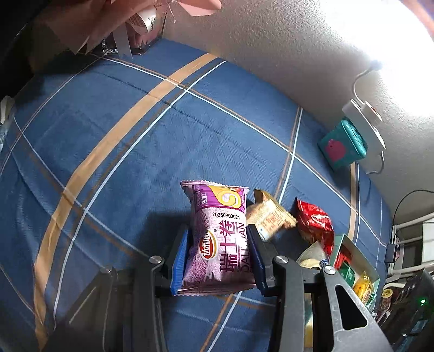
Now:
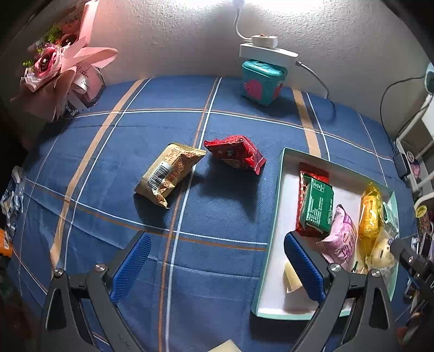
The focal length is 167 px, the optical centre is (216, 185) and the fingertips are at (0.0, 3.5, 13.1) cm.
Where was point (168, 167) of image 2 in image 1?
[267, 238]
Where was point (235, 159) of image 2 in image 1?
[311, 234]
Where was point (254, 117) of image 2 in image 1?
[325, 182]
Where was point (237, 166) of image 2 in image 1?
[307, 239]
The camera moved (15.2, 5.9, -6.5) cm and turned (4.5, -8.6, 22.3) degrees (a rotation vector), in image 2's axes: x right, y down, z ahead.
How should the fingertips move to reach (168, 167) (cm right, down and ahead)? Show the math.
Match in image 1: (267, 238)
Lens distortion: small
Corrected for the turn = (267, 238) rotated by (-4.5, 8.6, -22.3) degrees = (318, 226)
Shift in x = 318 - 168 = 150 px
Pixels from centre = 318 - 216 = 102 px
Depth = (focal length × move right - pixels from centre × move ahead) / shift = (167 × 15.2 - 102 × (-6.5)) / 150 = (2538.4 - (-663)) / 150 = 3201.4 / 150 = 21.3 cm
Right of the camera ≈ -6.3 cm
Down from the camera ≈ -2.4 cm
Offset = (right, down, depth) - fingertips = (-6.3, -2.4, 21.3) - (0.0, 3.5, 13.1) = (-6.3, -5.9, 8.2) cm
Between the fingers? no
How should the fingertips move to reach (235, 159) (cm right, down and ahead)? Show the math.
Match in image 1: (311, 234)
Lens distortion: too large to triangulate
Estimated depth ≈ 22.9 cm
Right of the camera ≈ 2.7 cm
Down from the camera ≈ -3.7 cm
Offset = (right, down, depth) - fingertips = (2.7, -3.7, 22.9) - (0.0, 3.5, 13.1) = (2.7, -7.2, 9.8) cm
Between the fingers? no
